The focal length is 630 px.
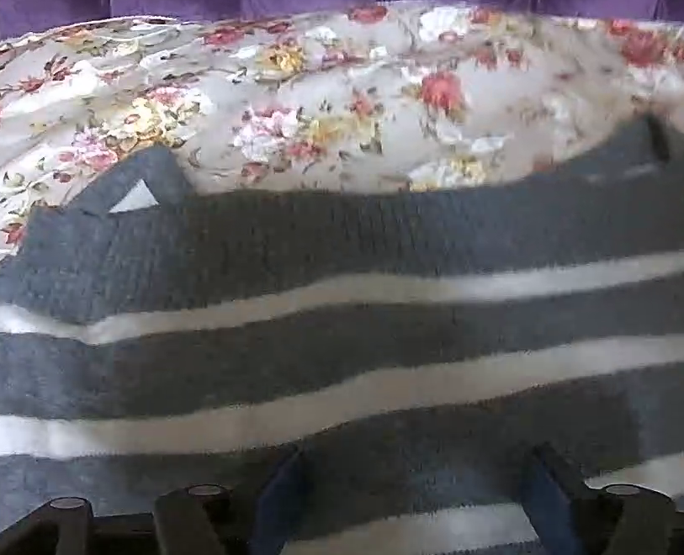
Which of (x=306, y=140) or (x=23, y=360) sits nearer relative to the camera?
(x=23, y=360)

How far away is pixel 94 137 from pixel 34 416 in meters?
0.156

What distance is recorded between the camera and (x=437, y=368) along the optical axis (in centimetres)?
16.8

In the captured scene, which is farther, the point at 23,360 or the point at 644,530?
the point at 23,360

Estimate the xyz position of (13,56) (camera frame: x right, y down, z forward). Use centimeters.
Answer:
(-21.6, -14.4, 34.9)

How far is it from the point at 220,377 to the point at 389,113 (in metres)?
0.157

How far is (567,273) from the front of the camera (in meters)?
0.198

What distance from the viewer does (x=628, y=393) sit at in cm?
16.0

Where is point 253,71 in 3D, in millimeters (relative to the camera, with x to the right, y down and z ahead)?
(-48, -108, 317)

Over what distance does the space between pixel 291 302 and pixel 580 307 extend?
8.9 cm

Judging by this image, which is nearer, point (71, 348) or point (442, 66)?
point (71, 348)

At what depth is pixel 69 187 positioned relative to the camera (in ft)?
0.850

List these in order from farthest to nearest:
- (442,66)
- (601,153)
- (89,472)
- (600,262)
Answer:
(442,66)
(601,153)
(600,262)
(89,472)

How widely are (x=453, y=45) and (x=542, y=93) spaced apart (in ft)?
0.188

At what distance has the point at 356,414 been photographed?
161mm

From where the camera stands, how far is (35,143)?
0.910 ft

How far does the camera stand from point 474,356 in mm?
170

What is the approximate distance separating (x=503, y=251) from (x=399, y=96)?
4.34 inches

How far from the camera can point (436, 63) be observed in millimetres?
292

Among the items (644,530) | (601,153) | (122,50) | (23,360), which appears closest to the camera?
(644,530)

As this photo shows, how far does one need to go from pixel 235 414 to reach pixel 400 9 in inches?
10.82

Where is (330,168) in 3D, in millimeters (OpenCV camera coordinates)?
(-5, -45, 258)

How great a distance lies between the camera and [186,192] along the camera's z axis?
230mm
